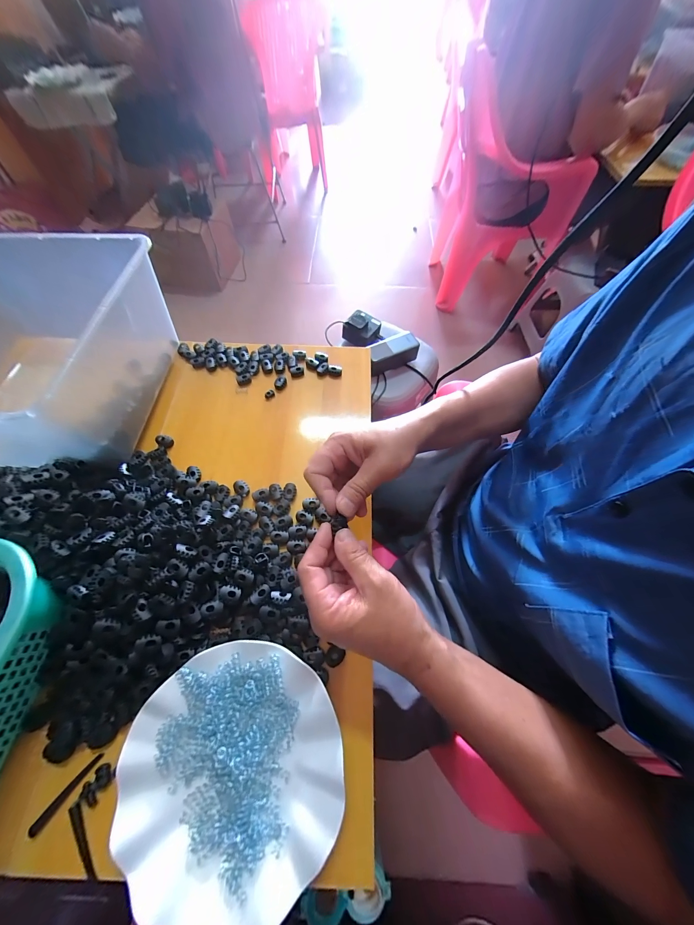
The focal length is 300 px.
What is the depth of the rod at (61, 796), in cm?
26.1
